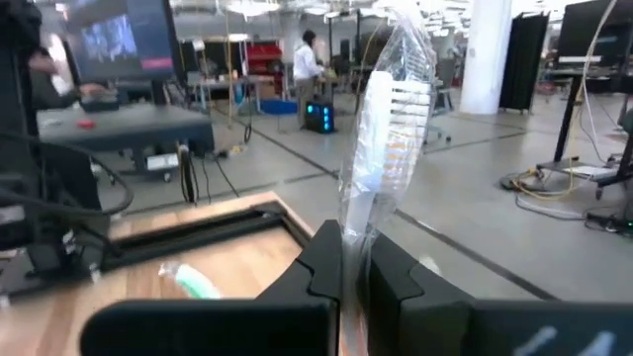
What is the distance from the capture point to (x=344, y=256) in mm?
82

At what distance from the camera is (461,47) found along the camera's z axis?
17.499 ft

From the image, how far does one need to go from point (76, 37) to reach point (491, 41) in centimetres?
563.5

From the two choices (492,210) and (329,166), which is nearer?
(492,210)

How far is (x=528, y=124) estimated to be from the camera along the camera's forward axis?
5.18 m

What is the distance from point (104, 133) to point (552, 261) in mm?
2324

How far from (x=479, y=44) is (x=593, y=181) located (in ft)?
10.72

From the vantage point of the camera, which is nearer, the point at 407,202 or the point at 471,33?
the point at 407,202

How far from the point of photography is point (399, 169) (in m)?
0.08

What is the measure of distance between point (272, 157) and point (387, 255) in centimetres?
392.5

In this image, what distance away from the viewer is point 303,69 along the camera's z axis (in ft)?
15.43

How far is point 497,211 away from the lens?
2518 millimetres

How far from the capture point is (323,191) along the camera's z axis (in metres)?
2.95

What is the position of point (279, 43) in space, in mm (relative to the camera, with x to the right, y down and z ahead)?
(-633, -2307, 5435)

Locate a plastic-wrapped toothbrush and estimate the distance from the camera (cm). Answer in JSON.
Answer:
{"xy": [381, 148], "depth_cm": 7.8}

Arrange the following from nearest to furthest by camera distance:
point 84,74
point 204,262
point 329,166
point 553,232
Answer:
point 204,262
point 84,74
point 553,232
point 329,166

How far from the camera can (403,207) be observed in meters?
2.63

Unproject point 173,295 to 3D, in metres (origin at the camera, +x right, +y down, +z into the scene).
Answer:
(-0.203, 0.165, 0.451)
